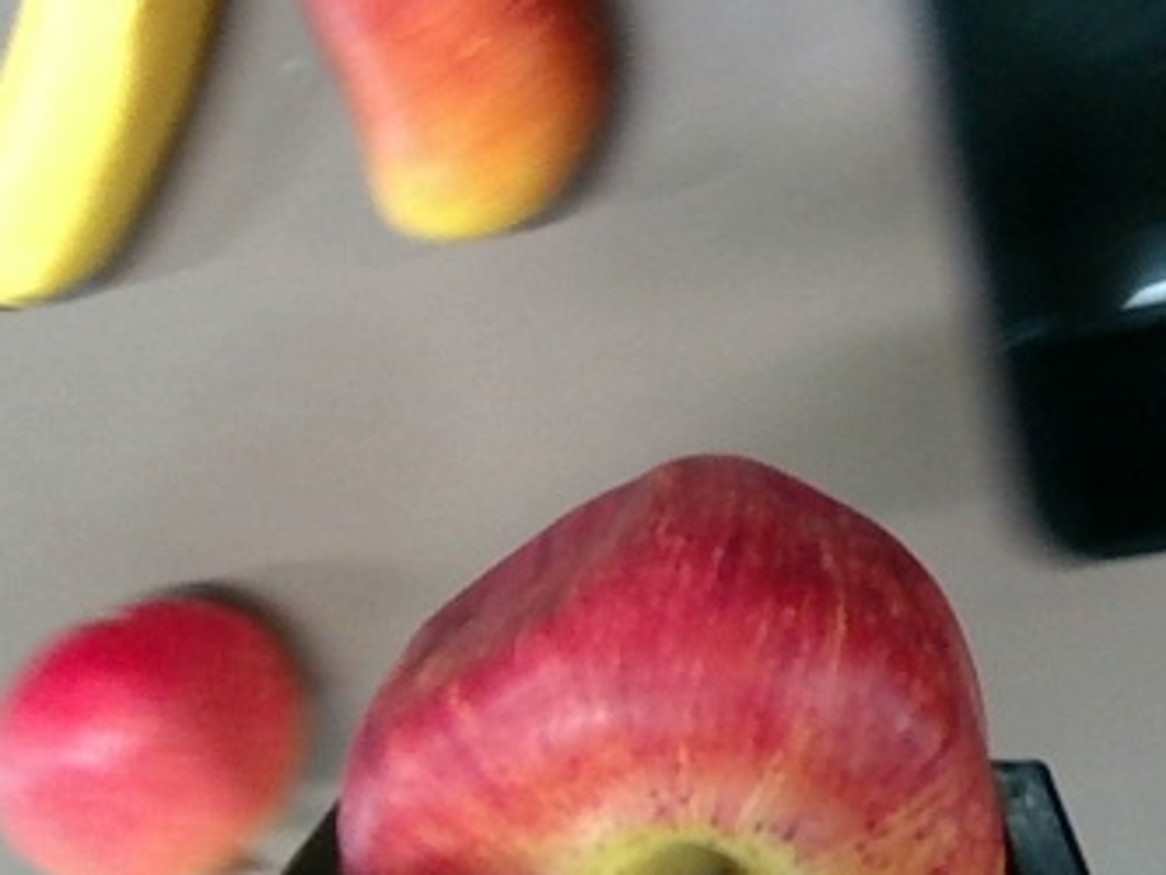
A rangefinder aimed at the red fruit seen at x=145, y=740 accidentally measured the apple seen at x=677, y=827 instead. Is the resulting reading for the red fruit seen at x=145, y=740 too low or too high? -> too low
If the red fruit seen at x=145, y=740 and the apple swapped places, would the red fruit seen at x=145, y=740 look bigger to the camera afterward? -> yes
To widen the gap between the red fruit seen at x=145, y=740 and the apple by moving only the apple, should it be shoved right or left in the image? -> right
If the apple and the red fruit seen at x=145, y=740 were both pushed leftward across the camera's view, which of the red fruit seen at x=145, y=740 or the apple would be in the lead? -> the red fruit
